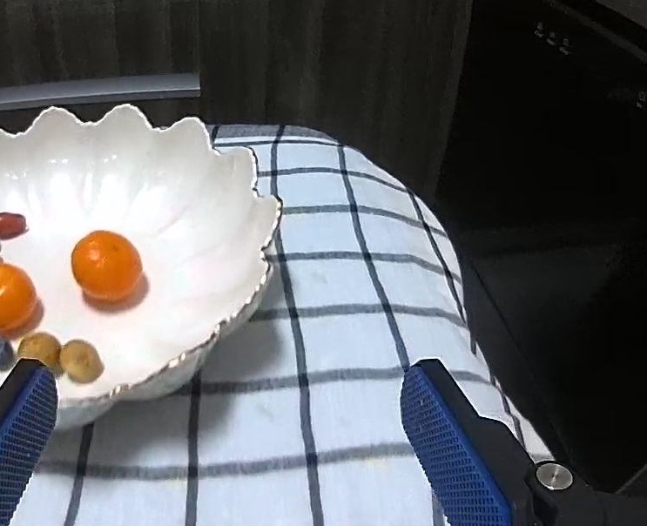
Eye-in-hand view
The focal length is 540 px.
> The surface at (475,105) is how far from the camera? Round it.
Approximately 76 cm.
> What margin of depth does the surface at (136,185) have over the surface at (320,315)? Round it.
Approximately 5 cm.
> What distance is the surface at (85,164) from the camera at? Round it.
Approximately 39 cm.
